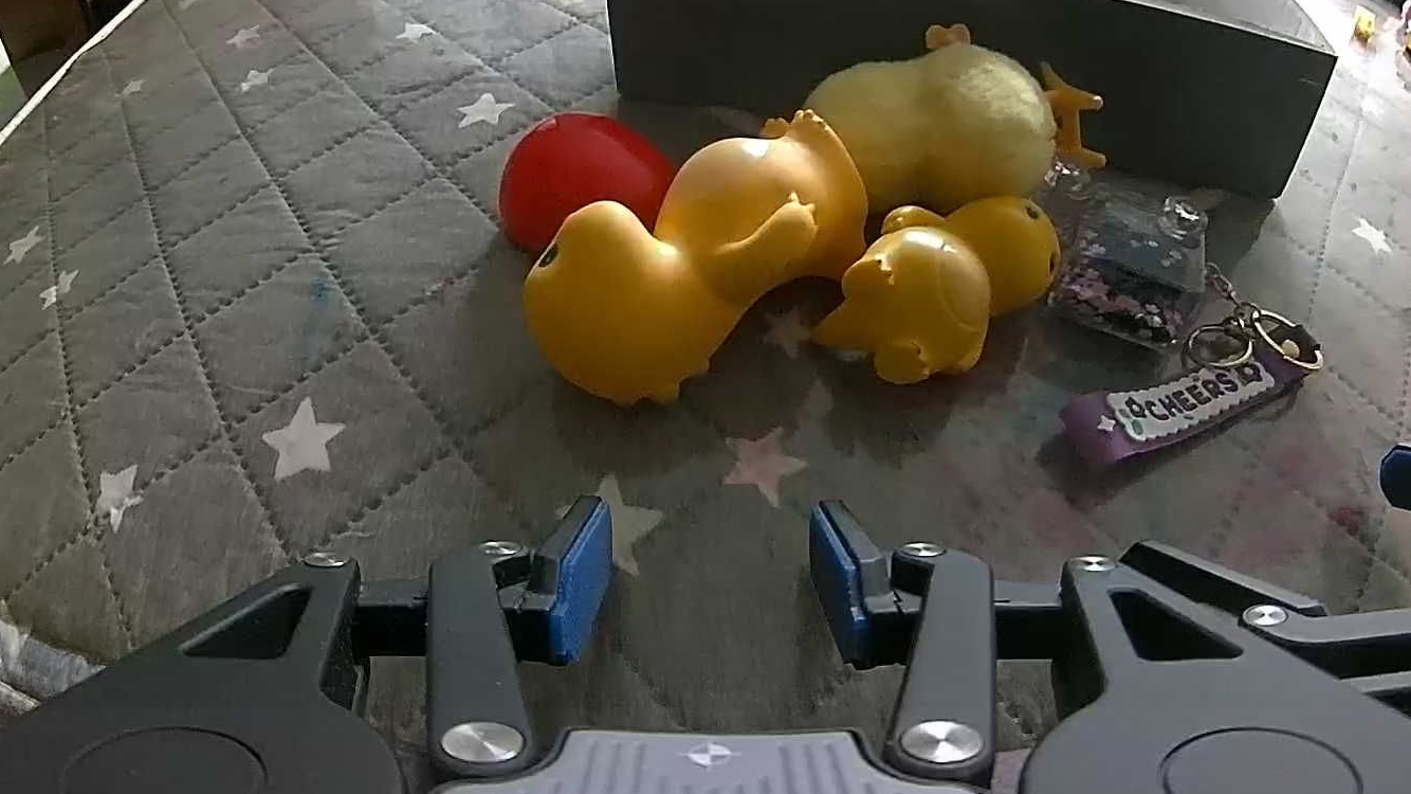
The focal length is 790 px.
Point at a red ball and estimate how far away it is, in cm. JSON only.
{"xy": [575, 162], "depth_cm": 23.2}
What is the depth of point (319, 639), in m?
0.07
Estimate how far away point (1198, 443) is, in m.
0.19
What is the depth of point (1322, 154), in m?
0.29
